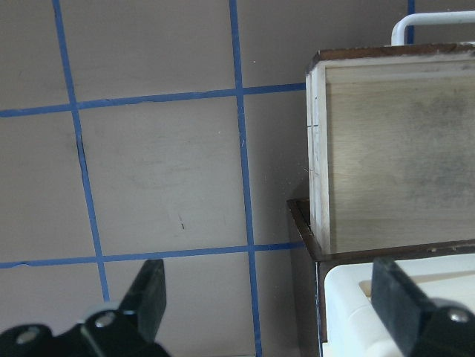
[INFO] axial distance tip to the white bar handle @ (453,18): 21.9 cm
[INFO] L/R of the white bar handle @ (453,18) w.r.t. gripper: right
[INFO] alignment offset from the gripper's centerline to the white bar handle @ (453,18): 18.9 cm right, 15.4 cm up
